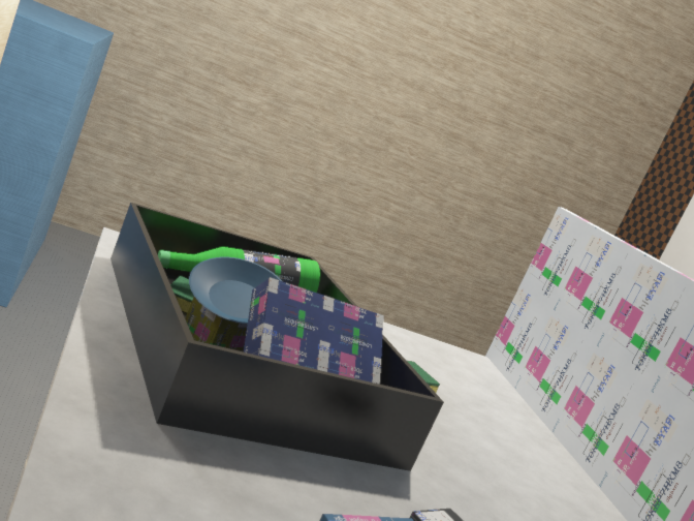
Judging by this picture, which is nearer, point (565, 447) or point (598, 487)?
point (598, 487)

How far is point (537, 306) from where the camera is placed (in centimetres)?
187.7

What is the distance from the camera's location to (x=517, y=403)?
5.769 ft

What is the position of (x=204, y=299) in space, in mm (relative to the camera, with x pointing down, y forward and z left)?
(62, 1303, 228)

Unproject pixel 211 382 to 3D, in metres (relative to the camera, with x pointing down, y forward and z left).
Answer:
(0.158, 1.051, 0.176)

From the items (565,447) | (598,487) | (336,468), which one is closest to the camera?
(336,468)

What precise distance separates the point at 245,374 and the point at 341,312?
0.271 m

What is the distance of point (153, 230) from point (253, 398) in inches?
23.36

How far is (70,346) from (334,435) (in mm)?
394

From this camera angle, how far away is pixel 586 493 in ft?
4.701

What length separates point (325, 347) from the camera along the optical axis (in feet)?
4.121

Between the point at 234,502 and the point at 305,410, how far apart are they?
0.201 metres

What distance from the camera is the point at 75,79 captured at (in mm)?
2679

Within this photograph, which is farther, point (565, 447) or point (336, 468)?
point (565, 447)

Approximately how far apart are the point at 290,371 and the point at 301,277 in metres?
0.460

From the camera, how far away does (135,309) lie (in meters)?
1.289

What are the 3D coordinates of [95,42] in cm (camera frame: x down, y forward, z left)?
(-73.6, 273.2, 85.2)

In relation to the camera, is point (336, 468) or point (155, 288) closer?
point (336, 468)

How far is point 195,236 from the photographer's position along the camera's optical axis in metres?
1.598

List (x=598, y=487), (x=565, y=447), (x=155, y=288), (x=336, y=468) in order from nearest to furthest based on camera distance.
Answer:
(x=336, y=468), (x=155, y=288), (x=598, y=487), (x=565, y=447)

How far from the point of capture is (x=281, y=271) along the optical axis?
1.517 meters

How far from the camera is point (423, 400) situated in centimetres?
118.6

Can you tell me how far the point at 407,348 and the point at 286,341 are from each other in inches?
24.77
